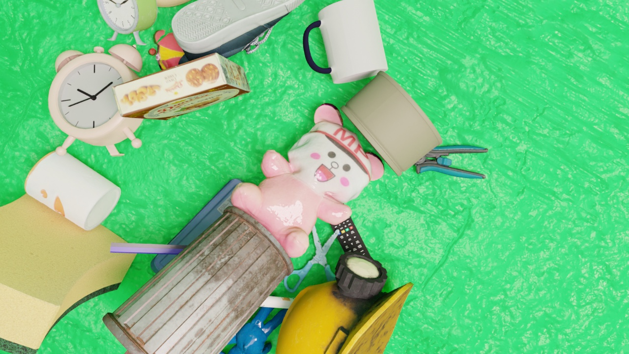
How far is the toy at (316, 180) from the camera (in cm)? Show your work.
Opposite edges: (234, 206), (340, 114)
Physical span ≈ 19.5 cm
Apparent span = sqrt((340 - 234)^2 + (206 - 114)^2) = 140 px
Focal length ≈ 450 px
Distance = focal length * physical span / apparent span = 450 * 19.5 / 140 = 62.7 cm
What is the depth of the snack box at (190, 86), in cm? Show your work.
Opposite edges: (118, 110), (243, 69)
Physical span ≈ 18.2 cm
Apparent span = sqrt((243 - 118)^2 + (110 - 69)^2) = 132 px
Distance = focal length * physical span / apparent span = 450 * 18.2 / 132 = 62.0 cm
